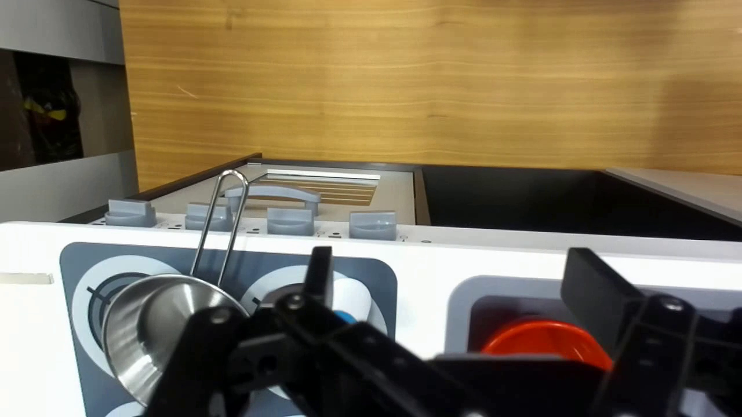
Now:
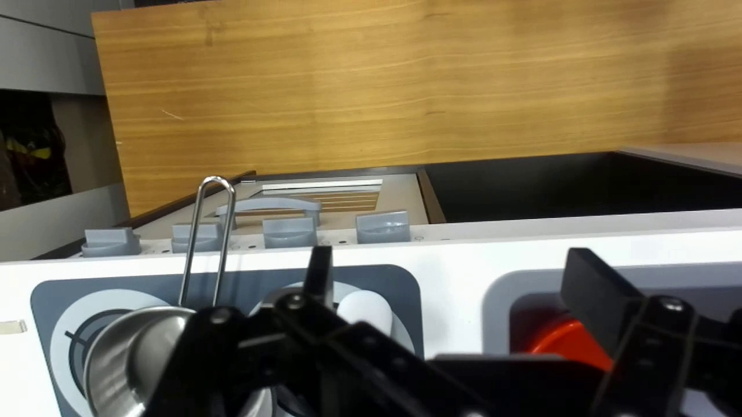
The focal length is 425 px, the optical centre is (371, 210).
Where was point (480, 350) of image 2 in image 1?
[444, 339]
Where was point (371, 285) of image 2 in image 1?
[356, 274]
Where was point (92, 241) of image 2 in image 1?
[114, 210]
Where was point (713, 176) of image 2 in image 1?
[679, 206]
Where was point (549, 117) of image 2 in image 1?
[544, 132]
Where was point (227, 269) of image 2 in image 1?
[234, 248]
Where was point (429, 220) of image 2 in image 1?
[416, 219]
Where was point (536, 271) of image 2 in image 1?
[499, 277]
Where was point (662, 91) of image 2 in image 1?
[653, 118]
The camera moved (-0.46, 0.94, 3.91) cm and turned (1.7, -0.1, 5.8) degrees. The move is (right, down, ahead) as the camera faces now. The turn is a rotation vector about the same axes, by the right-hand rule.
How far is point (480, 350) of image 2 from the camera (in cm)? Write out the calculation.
In image 1: (444, 339)
Lens distortion: small
Without the rotation = (444, 339) rotated by (-1.7, 0.1, -5.8) degrees = (459, 345)
Disparity in x = 459 - 480 = -21 px
Pixels from centre = 459 - 371 = 88 px
Depth = (focal length · move right - pixels from centre · move ahead) / disparity = (425 · (-0.46) - 88 · 3.91) / (-21) = (-195.5 - 344.08) / (-21) = -539.58 / (-21) = 25.7 cm
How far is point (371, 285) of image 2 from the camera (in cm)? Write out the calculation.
In image 1: (356, 274)
Lens distortion: small
Without the rotation = (356, 274) rotated by (-1.7, 0.1, -5.8) degrees = (364, 288)
Disparity in x = 364 - 371 = -7 px, too small to triangulate
Depth ≈ 25.5 cm
